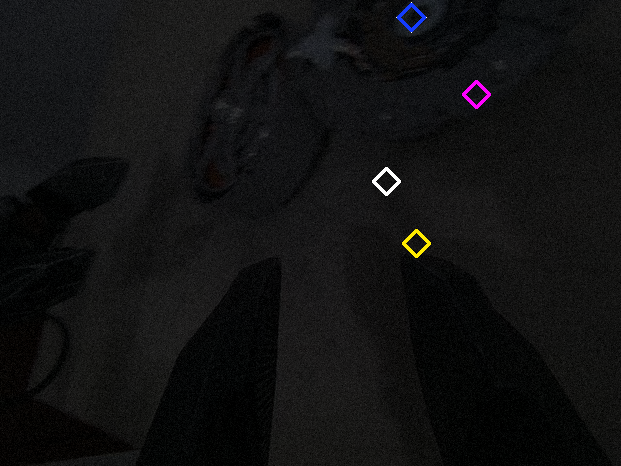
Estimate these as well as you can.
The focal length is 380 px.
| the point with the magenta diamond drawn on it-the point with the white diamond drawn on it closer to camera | The point with the magenta diamond drawn on it |
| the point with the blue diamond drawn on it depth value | 110 mm |
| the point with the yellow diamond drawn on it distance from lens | 118 mm |
